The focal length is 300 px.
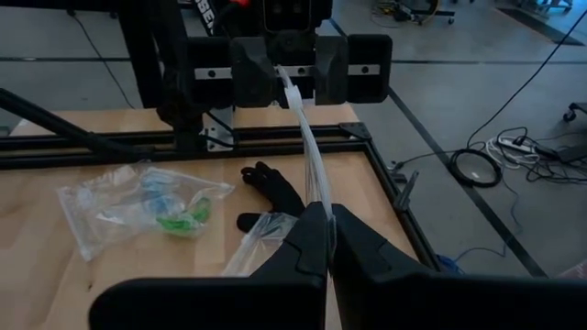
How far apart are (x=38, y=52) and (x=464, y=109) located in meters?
3.381

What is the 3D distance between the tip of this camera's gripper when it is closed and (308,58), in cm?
21.4

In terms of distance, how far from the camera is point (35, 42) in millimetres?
2480

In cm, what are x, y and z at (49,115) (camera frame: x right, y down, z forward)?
(-40.4, -8.3, 48.3)

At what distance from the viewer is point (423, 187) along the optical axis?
5.318ft

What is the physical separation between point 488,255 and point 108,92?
247.4 cm

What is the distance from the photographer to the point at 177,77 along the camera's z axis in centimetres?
47.6

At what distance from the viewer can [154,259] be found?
0.431 metres

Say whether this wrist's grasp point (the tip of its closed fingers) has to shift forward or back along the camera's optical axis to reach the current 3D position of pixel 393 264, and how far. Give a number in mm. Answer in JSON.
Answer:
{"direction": "back", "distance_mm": 46}

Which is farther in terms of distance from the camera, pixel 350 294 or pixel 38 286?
pixel 38 286

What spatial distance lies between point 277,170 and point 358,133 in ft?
0.680

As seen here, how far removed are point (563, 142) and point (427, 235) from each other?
1.454 meters

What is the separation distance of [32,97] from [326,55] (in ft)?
8.084

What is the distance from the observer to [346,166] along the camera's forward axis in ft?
2.023

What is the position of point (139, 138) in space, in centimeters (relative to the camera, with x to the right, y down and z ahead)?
(-31.1, -5.3, 58.9)

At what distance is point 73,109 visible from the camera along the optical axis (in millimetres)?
1895

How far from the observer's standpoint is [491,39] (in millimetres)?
3424

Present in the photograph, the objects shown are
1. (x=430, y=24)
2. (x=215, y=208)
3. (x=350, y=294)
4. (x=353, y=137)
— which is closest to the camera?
(x=350, y=294)

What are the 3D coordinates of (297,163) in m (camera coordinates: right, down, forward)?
(0.002, -0.004, 0.605)

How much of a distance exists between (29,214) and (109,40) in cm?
273.7

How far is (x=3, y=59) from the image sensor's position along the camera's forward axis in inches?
88.24

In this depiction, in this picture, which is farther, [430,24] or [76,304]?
[430,24]

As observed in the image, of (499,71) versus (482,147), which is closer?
(482,147)

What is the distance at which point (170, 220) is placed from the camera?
1.489 ft

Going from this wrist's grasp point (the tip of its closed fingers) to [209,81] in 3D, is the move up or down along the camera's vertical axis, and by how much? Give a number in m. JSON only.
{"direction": "up", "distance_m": 0.097}

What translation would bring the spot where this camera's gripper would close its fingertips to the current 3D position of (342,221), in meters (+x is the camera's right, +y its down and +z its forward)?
(0.003, -0.002, -0.021)

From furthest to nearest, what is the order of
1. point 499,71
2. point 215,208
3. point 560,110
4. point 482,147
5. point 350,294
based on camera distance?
point 499,71
point 560,110
point 482,147
point 215,208
point 350,294
